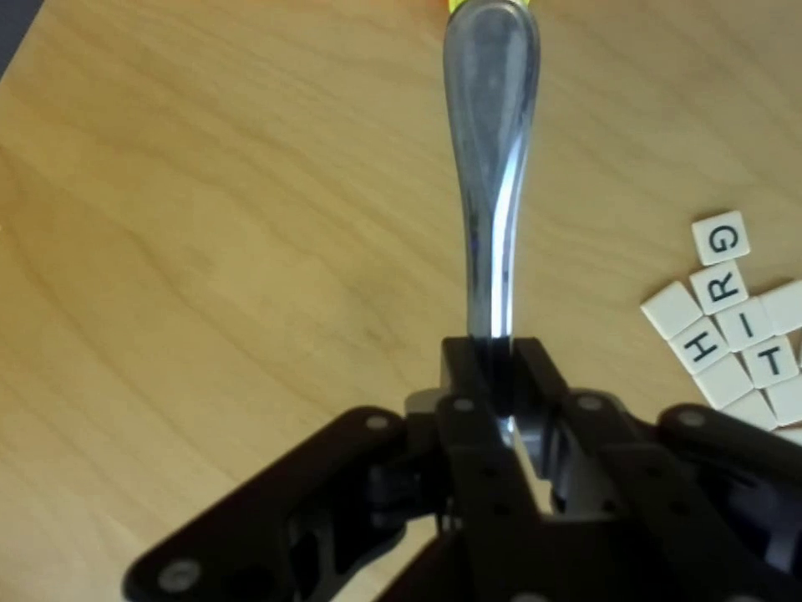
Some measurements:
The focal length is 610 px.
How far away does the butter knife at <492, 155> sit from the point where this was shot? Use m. 0.157
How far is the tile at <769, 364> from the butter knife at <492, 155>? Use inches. 7.1
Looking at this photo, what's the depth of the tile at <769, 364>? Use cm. 25.9
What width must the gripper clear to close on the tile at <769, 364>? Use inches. 0.8
